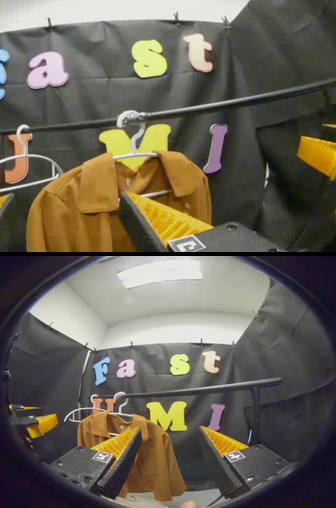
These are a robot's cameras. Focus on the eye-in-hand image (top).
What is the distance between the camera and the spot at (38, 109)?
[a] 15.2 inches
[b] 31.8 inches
[b] 31.8 inches

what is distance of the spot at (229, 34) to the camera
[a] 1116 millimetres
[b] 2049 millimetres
[a] 1116 millimetres

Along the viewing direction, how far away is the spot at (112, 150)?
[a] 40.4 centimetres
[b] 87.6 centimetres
[b] 87.6 centimetres

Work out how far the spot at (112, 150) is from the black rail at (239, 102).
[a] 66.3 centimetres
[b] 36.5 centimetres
[a] 66.3 centimetres

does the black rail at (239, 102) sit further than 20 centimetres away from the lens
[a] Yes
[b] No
[a] Yes

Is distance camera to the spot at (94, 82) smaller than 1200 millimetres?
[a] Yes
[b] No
[a] Yes

